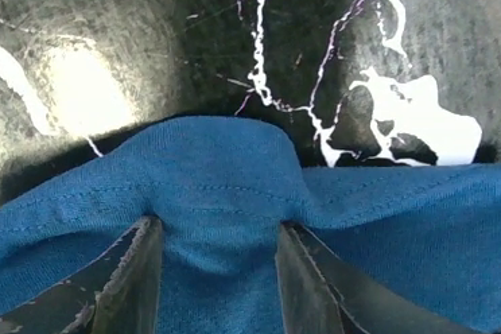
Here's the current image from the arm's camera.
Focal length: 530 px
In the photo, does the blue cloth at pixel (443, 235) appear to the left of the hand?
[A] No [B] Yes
[A] No
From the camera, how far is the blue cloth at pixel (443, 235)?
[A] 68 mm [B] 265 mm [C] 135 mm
[C] 135 mm
